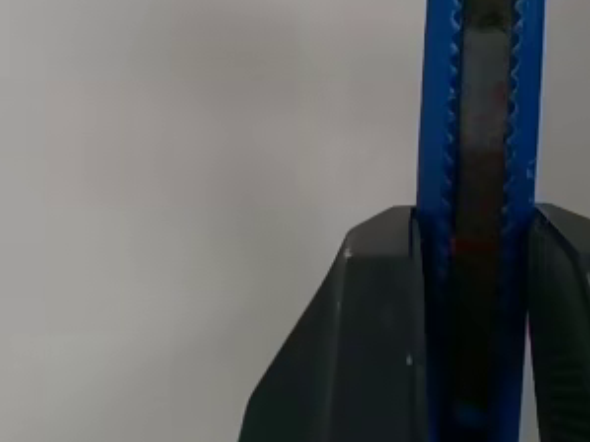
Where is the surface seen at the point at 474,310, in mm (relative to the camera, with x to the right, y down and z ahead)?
(20, 10, 87)

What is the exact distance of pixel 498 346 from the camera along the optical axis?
0.287 feet

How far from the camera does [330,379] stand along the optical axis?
0.217ft

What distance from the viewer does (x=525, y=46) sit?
0.09 metres

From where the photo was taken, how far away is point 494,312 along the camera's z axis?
0.284ft

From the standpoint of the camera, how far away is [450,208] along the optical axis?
8.7 cm

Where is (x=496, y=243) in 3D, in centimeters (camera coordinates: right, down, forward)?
(2.2, 0.3, 8.6)

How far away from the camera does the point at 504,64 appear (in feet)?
0.28

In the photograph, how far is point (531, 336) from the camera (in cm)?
8.3

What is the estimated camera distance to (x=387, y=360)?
0.216ft

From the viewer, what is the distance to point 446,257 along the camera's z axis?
87 mm

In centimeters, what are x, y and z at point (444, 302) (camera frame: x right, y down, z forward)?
(1.7, 0.9, 8.8)

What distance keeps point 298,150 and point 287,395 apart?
0.07 meters

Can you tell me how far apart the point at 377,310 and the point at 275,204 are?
61 mm
